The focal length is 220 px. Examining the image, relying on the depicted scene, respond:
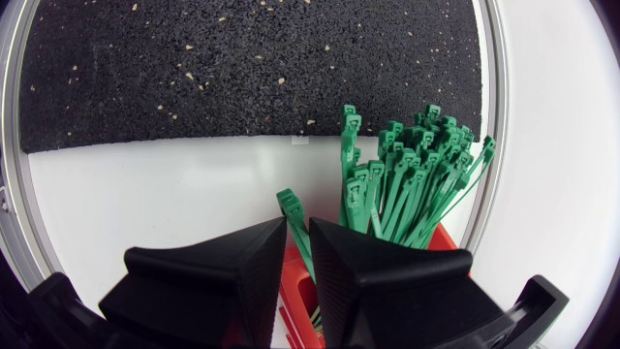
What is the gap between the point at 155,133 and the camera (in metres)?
0.125

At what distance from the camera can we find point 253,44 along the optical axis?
0.135m

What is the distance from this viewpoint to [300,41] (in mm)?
146

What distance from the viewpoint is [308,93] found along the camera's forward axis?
0.522 ft

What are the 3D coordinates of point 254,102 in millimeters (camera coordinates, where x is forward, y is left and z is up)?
(146, 32, 42)

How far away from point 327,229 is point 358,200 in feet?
0.117

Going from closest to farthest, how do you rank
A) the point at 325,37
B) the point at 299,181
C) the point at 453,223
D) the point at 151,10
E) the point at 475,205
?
the point at 151,10, the point at 325,37, the point at 299,181, the point at 453,223, the point at 475,205

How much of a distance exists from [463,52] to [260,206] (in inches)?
13.09

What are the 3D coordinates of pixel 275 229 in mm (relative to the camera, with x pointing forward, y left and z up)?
(82, 10, -25)

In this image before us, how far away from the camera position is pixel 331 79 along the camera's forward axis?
6.41 inches

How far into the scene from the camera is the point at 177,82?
0.405 ft

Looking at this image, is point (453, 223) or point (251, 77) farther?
point (453, 223)

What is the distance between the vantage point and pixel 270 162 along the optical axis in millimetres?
173

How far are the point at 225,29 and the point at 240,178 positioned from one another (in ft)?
0.370

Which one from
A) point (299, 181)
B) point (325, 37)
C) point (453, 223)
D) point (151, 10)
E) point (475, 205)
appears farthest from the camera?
point (475, 205)

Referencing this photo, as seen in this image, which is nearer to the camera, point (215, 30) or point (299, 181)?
point (215, 30)

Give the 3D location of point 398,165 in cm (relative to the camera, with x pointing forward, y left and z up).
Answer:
(10.9, -5.2, -0.1)

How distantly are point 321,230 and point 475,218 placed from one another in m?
0.464

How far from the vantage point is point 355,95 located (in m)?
0.174

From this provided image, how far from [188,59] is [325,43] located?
10.3 cm

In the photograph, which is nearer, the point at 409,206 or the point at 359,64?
the point at 409,206

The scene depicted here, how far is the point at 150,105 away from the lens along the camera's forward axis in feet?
0.392

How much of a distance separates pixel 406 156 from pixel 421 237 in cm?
7.6
